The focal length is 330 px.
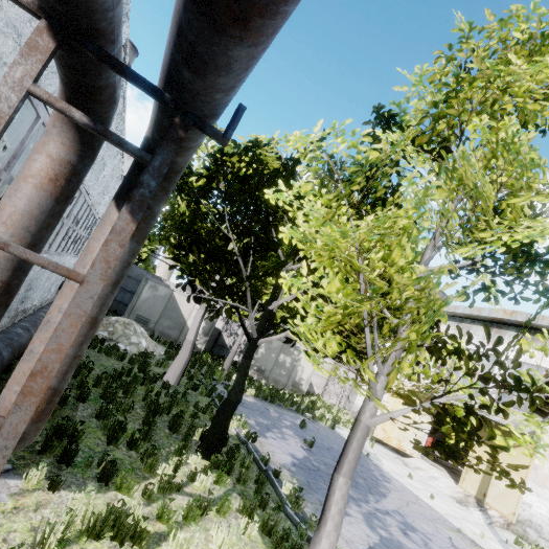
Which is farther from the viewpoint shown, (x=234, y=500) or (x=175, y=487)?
(x=234, y=500)

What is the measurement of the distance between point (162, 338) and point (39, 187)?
1892 cm

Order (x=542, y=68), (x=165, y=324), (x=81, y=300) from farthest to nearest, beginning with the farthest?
(x=165, y=324) > (x=542, y=68) > (x=81, y=300)

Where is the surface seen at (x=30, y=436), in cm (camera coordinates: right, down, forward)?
(-287, 191, 383)

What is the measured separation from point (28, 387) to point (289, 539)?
6.43 metres

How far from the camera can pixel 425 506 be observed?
1335 cm

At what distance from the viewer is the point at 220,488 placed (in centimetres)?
725

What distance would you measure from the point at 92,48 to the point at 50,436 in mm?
6000

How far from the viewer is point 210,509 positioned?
20.9 feet

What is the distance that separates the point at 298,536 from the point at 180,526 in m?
2.71

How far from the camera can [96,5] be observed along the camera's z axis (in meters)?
2.14

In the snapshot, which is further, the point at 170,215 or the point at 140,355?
the point at 140,355

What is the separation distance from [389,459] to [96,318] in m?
20.0

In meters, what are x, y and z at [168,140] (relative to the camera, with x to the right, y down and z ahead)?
(-0.83, -1.04, 2.58)

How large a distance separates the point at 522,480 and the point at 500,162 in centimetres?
387

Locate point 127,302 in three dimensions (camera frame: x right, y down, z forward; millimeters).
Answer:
(-10635, 2056, 23681)

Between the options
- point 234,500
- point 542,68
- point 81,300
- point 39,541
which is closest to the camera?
point 81,300

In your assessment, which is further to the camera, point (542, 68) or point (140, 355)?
point (140, 355)

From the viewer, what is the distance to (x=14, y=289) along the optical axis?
12.0 feet

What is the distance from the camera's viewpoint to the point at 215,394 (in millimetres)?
14901

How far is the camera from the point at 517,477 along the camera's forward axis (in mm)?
16658

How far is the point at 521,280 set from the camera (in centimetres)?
584

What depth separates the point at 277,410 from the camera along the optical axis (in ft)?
58.3
